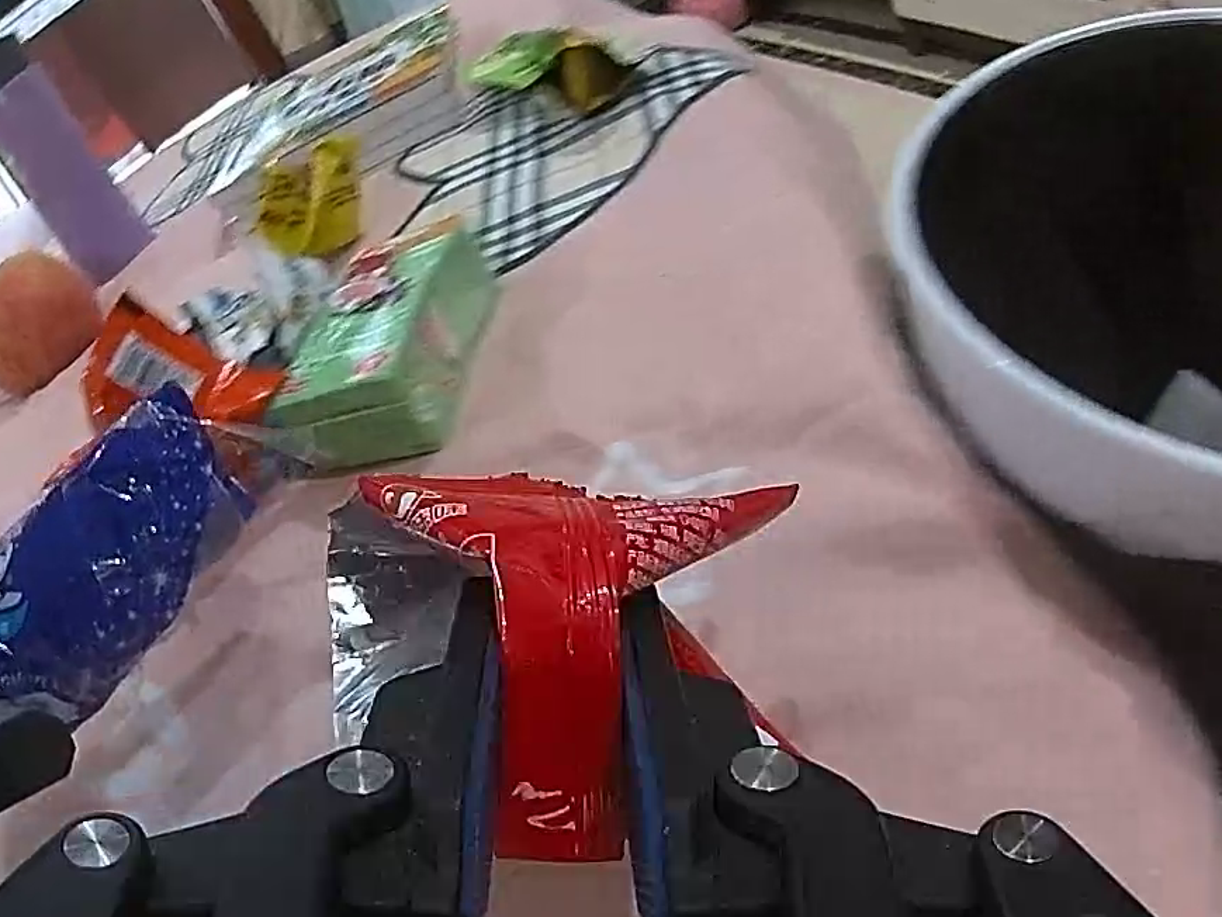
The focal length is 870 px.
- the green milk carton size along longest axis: 9.4 cm
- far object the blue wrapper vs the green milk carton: The green milk carton
